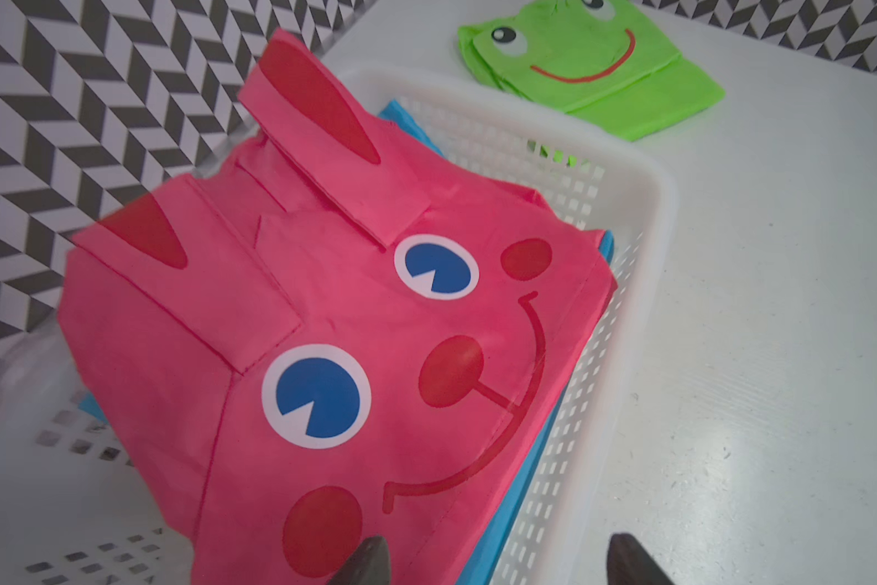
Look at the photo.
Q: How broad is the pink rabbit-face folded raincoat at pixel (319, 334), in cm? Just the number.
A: 22.5
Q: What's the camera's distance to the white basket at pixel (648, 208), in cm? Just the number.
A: 23.7
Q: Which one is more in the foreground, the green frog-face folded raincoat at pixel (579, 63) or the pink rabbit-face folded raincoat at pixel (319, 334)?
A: pink rabbit-face folded raincoat
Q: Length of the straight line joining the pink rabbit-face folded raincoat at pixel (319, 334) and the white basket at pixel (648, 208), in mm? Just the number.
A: 211
